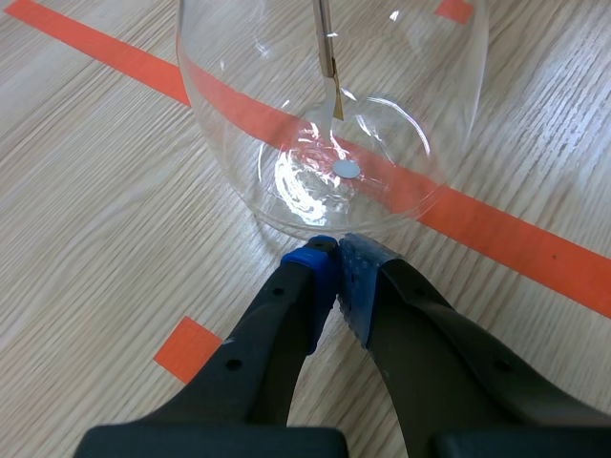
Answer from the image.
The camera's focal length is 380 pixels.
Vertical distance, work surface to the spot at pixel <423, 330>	2.0 inches
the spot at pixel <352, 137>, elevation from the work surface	0.0 inches
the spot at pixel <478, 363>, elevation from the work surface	2.4 inches
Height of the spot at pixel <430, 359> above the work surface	2.0 inches
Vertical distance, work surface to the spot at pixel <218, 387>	2.9 inches
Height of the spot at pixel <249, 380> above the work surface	2.8 inches
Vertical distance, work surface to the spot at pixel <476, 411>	2.4 inches
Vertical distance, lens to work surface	5.3 inches
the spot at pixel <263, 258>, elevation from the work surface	0.0 inches
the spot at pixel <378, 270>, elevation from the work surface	1.7 inches
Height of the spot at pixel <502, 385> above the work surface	2.5 inches
